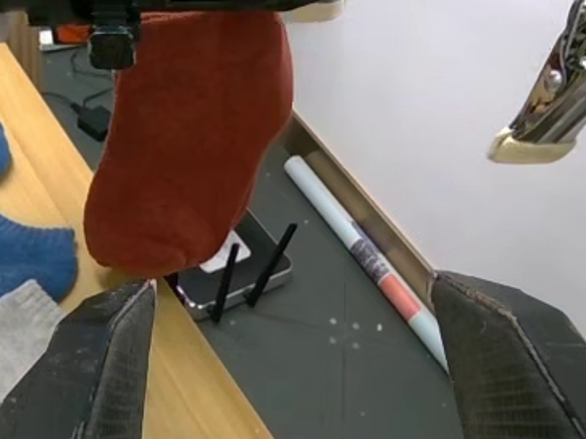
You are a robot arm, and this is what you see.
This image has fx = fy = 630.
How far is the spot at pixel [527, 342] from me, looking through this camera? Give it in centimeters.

~7.4 cm

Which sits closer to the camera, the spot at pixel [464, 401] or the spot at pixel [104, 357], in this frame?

The spot at pixel [104, 357]

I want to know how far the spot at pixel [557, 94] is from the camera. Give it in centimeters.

~19.4 cm

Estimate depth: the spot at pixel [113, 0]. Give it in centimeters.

~17.8 cm

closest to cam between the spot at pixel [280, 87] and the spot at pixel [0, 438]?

The spot at pixel [0, 438]

